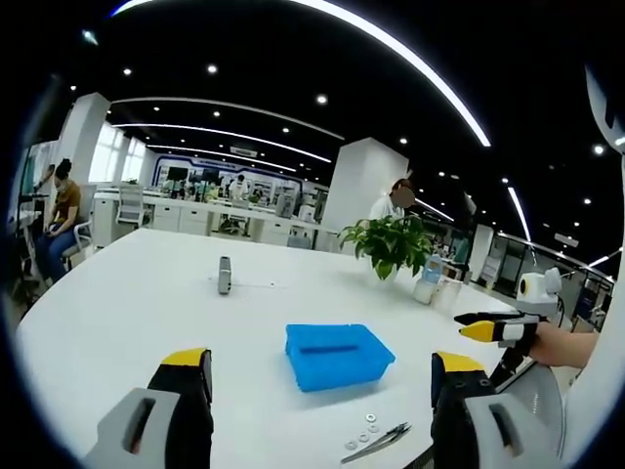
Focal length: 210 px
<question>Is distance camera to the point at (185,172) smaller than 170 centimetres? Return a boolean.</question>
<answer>false</answer>
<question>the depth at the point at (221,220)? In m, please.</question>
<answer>4.54 metres</answer>
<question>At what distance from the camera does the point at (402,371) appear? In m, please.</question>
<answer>0.34 metres</answer>
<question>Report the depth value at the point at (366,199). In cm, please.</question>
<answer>320 centimetres</answer>
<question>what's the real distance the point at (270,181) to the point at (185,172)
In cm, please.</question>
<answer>248 centimetres</answer>
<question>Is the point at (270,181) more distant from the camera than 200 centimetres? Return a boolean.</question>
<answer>true</answer>
